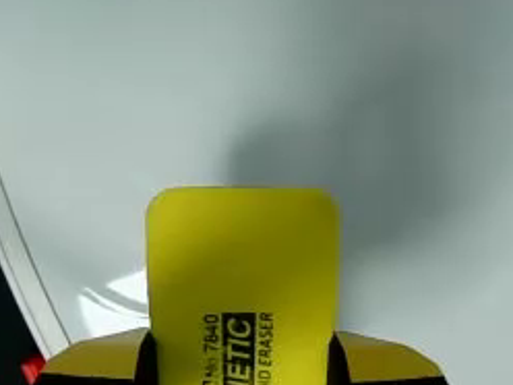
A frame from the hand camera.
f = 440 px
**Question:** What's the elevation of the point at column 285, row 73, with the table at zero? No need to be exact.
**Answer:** approximately 0 mm

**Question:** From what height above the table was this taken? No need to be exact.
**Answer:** approximately 181 mm

